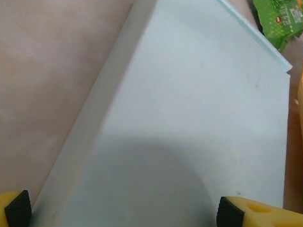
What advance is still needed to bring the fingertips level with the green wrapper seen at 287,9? approx. 20.2 centimetres
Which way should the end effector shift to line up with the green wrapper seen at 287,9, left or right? right
